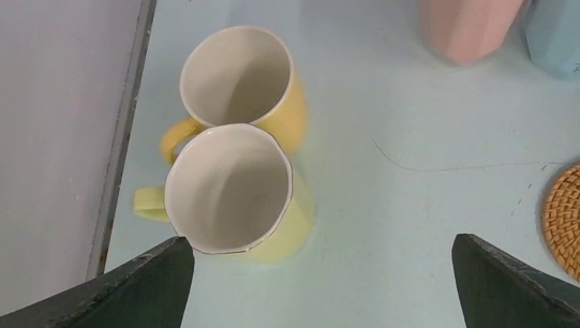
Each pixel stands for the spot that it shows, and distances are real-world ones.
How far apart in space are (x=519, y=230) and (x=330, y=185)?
0.153 meters

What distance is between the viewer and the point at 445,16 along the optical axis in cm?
32.8

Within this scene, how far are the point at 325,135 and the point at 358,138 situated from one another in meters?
0.029

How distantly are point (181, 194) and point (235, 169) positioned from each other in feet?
0.142

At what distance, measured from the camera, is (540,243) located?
0.334m

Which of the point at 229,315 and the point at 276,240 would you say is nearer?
the point at 276,240

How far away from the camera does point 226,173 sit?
32.3cm

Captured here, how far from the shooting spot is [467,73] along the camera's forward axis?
15.44 inches

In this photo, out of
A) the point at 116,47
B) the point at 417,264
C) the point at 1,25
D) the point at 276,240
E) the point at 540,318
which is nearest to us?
the point at 540,318

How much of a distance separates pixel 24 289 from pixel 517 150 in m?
0.425

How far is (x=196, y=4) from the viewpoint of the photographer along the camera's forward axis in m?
0.481

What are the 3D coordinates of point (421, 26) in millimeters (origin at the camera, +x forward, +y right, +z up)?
(382, 110, 115)

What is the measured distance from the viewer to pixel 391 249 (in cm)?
35.9

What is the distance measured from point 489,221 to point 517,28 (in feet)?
0.573

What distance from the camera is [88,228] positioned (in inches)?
18.28

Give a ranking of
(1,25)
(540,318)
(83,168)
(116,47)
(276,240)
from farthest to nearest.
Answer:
(116,47) > (83,168) > (1,25) > (276,240) > (540,318)

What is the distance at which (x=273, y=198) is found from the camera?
1.205ft

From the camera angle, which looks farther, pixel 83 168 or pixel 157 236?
pixel 83 168

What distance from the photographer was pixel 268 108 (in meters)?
0.399

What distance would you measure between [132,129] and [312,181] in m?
0.184

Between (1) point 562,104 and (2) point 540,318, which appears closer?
(2) point 540,318

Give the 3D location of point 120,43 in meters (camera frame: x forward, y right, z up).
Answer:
(0.516, -0.181, 0.129)

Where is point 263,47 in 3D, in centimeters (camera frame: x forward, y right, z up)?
(33.8, -1.9, 8.3)
